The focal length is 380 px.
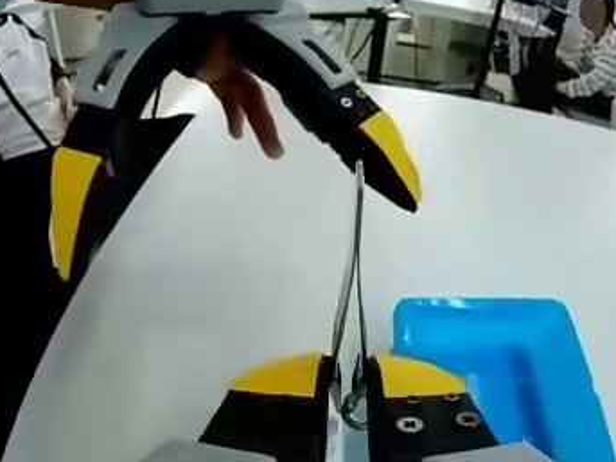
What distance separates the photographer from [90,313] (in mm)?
253

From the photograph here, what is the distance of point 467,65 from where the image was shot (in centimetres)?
229.6

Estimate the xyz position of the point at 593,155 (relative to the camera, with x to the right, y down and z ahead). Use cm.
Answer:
(46.1, -11.1, 48.0)

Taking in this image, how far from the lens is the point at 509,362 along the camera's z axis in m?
0.23

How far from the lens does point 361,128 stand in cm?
16.9

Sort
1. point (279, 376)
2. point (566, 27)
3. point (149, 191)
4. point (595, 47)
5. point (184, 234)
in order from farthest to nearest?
point (566, 27) → point (595, 47) → point (149, 191) → point (184, 234) → point (279, 376)

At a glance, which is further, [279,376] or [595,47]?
[595,47]

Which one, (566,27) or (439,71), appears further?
(439,71)

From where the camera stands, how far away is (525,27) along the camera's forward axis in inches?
62.47

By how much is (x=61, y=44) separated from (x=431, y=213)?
3.77m

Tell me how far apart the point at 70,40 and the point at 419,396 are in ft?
12.65

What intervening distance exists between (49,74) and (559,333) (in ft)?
3.52

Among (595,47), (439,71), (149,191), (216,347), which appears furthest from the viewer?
(439,71)

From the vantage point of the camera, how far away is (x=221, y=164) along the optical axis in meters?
0.40

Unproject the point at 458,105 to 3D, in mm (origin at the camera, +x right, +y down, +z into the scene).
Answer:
(249, -207, 569)

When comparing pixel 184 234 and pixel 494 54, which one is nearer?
pixel 184 234

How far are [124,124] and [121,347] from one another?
0.536 feet

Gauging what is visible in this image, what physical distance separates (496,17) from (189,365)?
1837 mm

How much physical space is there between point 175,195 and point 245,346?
18.0cm

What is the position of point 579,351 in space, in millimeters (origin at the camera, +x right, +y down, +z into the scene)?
(164, 82, 184)

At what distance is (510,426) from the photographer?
0.653 ft

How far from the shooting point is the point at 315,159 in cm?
42.0

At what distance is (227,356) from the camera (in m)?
0.24
